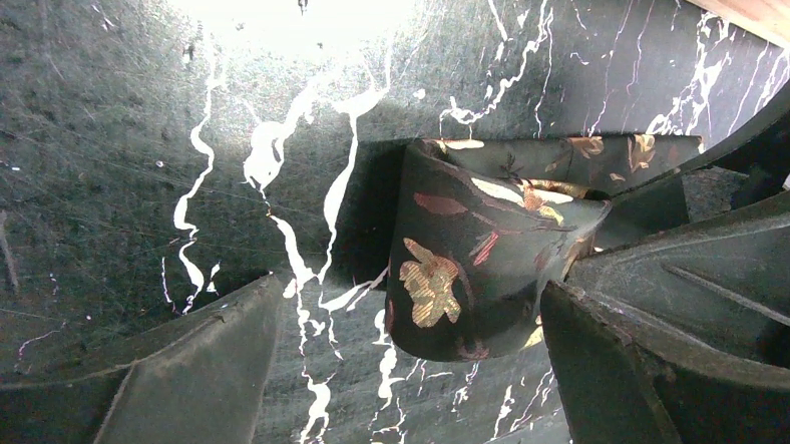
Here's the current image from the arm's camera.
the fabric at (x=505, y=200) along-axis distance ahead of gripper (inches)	0.4
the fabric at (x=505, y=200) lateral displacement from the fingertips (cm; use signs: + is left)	-2.9
